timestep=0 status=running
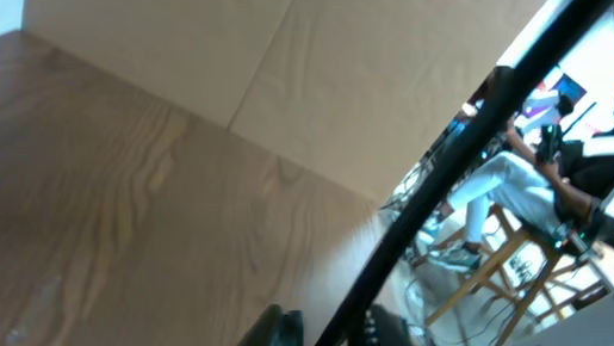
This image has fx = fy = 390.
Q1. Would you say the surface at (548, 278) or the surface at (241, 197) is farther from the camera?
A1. the surface at (548, 278)

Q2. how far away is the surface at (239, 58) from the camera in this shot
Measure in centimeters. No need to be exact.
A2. 77 cm

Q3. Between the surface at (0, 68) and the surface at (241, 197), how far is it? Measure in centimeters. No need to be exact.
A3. 43 cm

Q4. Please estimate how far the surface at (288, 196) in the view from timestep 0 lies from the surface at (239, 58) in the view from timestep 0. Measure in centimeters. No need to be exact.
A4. 28 cm

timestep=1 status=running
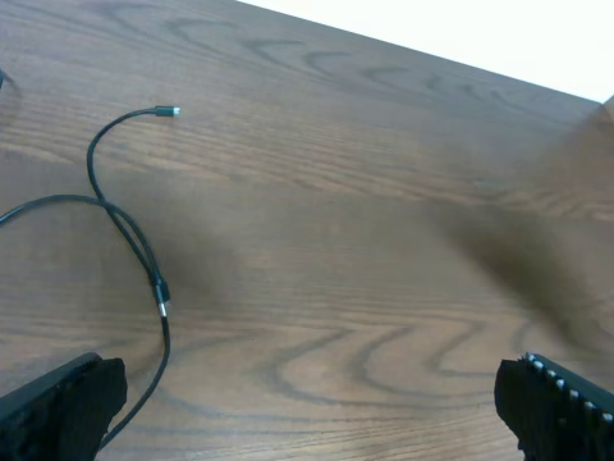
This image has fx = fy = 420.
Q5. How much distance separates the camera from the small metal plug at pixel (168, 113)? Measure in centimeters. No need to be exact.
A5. 49 cm

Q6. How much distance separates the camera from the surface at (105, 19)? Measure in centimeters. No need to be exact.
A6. 53 cm

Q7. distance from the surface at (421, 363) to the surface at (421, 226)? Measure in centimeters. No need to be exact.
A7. 19 cm

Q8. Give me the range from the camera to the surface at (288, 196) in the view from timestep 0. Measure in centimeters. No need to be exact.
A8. 78 cm

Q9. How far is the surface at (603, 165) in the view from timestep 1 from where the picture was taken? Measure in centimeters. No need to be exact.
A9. 84 cm

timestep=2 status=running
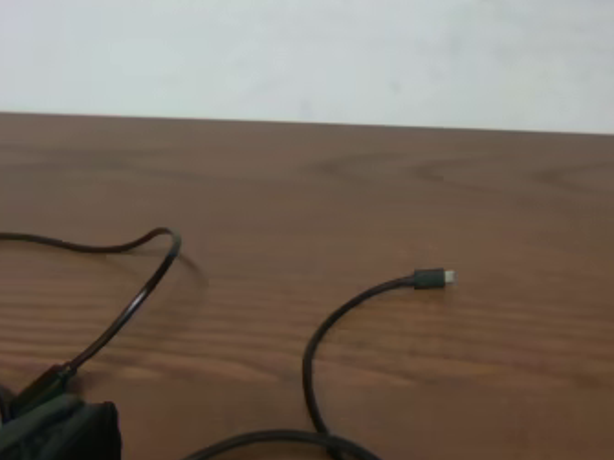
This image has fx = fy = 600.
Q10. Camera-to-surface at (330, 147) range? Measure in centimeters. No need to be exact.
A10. 57 cm

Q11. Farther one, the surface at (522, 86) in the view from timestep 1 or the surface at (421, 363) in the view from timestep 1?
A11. the surface at (522, 86) in the view from timestep 1

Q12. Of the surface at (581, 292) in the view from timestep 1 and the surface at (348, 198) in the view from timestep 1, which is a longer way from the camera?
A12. the surface at (581, 292) in the view from timestep 1

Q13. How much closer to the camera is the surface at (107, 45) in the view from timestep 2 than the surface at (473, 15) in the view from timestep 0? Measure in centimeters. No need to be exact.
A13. 12 cm

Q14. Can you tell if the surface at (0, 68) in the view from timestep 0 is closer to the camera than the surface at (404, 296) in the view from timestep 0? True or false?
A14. true

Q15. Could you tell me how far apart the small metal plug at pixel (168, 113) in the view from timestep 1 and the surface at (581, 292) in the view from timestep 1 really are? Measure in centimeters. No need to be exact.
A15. 64 cm

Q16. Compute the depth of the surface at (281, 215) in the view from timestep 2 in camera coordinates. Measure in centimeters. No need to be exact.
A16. 47 cm

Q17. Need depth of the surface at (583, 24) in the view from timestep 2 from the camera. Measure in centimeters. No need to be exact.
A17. 53 cm

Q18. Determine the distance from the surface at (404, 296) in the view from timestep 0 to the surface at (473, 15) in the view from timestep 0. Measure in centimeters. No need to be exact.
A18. 174 cm

